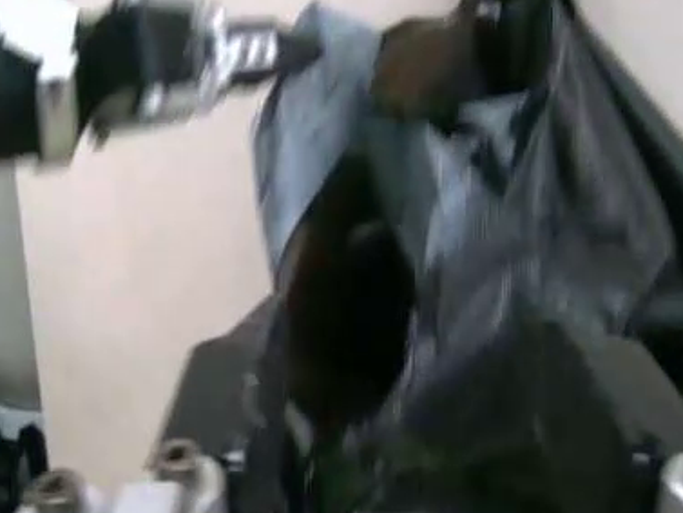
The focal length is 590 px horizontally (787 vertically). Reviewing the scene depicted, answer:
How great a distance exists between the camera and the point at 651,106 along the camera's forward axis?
39.6 cm

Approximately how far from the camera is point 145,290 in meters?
0.651

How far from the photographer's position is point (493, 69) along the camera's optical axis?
1.385 feet

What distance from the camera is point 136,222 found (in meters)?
0.643

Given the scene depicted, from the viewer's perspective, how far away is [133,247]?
0.651 m

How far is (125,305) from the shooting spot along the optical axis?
0.668m

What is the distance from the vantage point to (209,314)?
0.617m

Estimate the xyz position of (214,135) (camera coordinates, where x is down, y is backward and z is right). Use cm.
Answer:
(-8.8, -58.5, -12.5)

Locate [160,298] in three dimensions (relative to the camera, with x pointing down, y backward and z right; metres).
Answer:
(0.035, -0.643, -0.200)

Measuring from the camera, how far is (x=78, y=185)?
2.214 feet

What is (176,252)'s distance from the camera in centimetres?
62.5

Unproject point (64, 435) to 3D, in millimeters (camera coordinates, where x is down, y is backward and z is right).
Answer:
(175, -746, -363)
